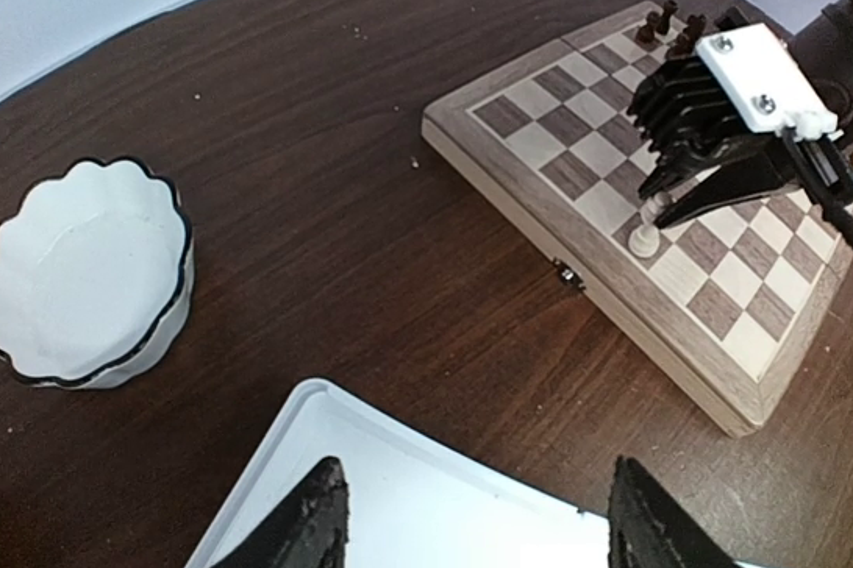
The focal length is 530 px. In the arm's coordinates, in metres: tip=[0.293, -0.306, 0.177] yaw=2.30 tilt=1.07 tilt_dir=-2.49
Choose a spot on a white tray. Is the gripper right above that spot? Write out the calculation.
White tray: pixel (431, 511)
Spot straight below the gripper: (433, 524)
Error right in the picture ≈ -0.001 m
Error up in the picture ≈ 0.006 m
Picture right, in the arm's axes = (cos(yaw), sin(yaw)) = (cos(2.30), sin(2.30)) = (-0.666, 0.746)
Picture up, in the arm's axes = (-sin(yaw), cos(yaw)) = (-0.746, -0.666)
Move = error right × picture right + error up × picture up = -0.001 × (-0.666, 0.746) + 0.006 × (-0.746, -0.666) = (-0.004, -0.005) m
Goal = tip + move = (0.293, -0.306) + (-0.004, -0.005) = (0.289, -0.311) m
Distance to move = √((-0.004)² + (-0.005)²) = 0.006 m
Lined up (within 0.02 m)? 0.006 < 0.02, so yes
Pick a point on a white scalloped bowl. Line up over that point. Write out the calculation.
White scalloped bowl: pixel (88, 280)
Spot straight below the gripper: (433, 524)
Error right in the picture ≈ -0.213 m
Error up in the picture ≈ 0.105 m
Picture right, in the arm's axes = (cos(yaw), sin(yaw)) = (cos(2.30), sin(2.30)) = (-0.666, 0.746)
Picture up, in the arm's axes = (-sin(yaw), cos(yaw)) = (-0.746, -0.666)
Move = error right × picture right + error up × picture up = -0.213 × (-0.666, 0.746) + 0.105 × (-0.746, -0.666) = (0.064, -0.229) m
Goal = tip + move = (0.293, -0.306) + (0.064, -0.229) = (0.357, -0.535) m
Distance to move = √(0.064² + (-0.229)²) = 0.238 m
Lined up to begin with (within 0.02 m)? 0.238 ≥ 0.02, so no
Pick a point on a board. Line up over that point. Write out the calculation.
Board: pixel (727, 306)
Spot straight below the gripper: (433, 524)
Error right in the picture ≈ 0.169 m
Error up in the picture ≈ 0.116 m
Picture right, in the arm's axes = (cos(yaw), sin(yaw)) = (cos(2.30), sin(2.30)) = (-0.666, 0.746)
Picture up, in the arm's axes = (-sin(yaw), cos(yaw)) = (-0.746, -0.666)
Move = error right × picture right + error up × picture up = 0.169 × (-0.666, 0.746) + 0.116 × (-0.746, -0.666) = (-0.199, 0.049) m
Goal = tip + move = (0.293, -0.306) + (-0.199, 0.049) = (0.094, -0.257) m
Distance to move = √((-0.199)² + 0.049²) = 0.205 m
Lined up to begin with (within 0.02 m)? 0.205 ≥ 0.02, so no
